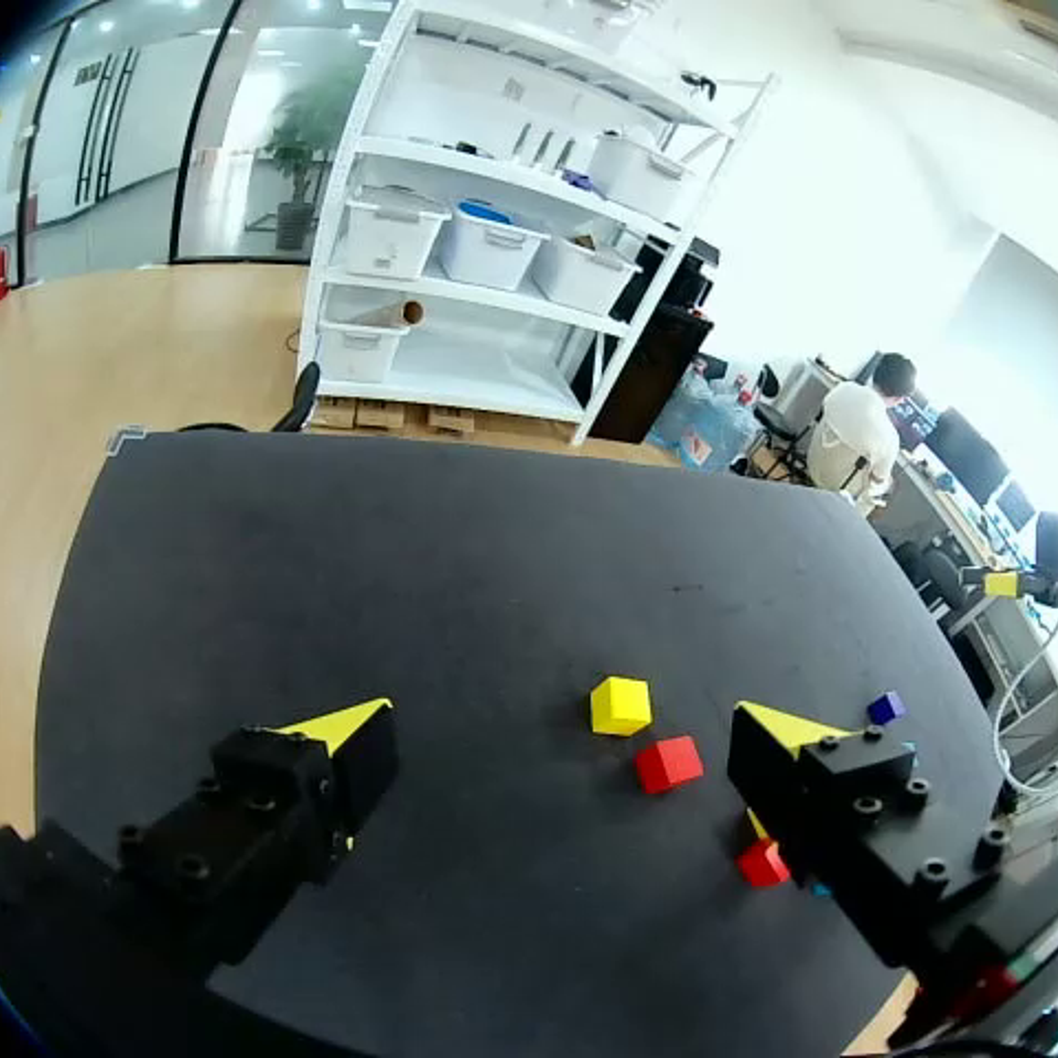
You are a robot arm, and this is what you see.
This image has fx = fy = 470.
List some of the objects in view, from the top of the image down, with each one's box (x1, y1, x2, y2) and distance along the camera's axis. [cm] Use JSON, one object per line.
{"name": "white plastic bin", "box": [589, 134, 692, 220], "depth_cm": 109.0}
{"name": "white metal shelf", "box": [357, 137, 674, 238], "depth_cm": 106.6}
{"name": "white plastic bin", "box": [344, 187, 452, 280], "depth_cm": 99.9}
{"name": "white plastic bin", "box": [441, 201, 551, 291], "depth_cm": 117.2}
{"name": "white plastic bin", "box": [533, 238, 641, 315], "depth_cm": 135.8}
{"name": "white metal shelf", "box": [324, 260, 628, 337], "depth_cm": 138.0}
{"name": "brown cardboard tube", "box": [348, 300, 425, 326], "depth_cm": 127.4}
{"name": "white plastic bin", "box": [317, 320, 410, 384], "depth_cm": 131.1}
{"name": "white metal shelf", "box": [317, 328, 584, 423], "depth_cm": 165.0}
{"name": "office chair", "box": [179, 361, 320, 432], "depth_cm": 69.9}
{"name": "yellow cube", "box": [591, 677, 652, 736], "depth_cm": 28.9}
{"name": "blue cube", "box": [868, 692, 906, 725], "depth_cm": 40.4}
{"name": "red cube", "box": [637, 736, 703, 794], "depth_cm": 27.2}
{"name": "red cube", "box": [736, 838, 791, 888], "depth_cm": 24.3}

